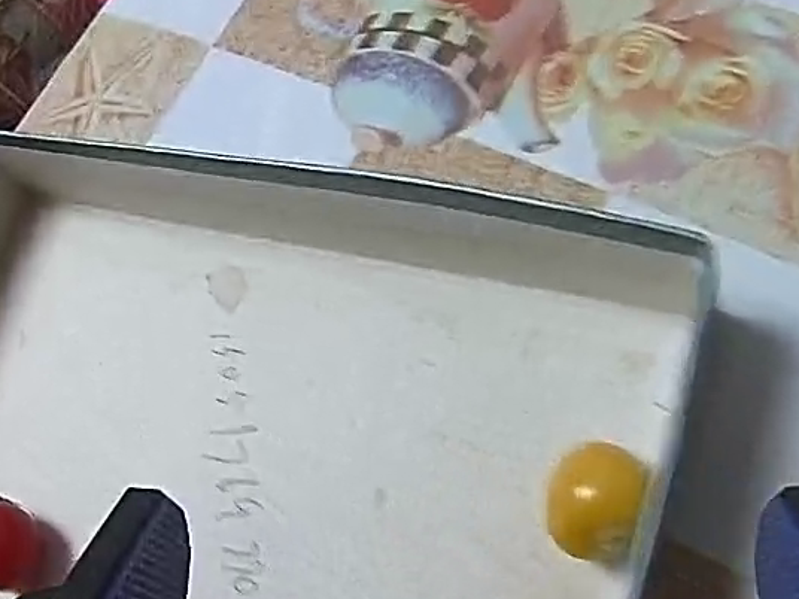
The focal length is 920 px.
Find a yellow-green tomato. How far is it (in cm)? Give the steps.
Pixel: (595, 487)
Edge pixels: (579, 558), (608, 443)
Size in the image = √((608 - 579)² + (558 - 443)²) = 119 px
Real size ≈ 2.2 cm
Depth = focal length × real size / size in the image = 920 × 2.2 / 119 = 17.0 cm
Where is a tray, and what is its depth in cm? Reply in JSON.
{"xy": [362, 367], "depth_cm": 20.4}
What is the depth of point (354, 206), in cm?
19.5
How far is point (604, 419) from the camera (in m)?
0.184
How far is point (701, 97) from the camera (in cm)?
21.0
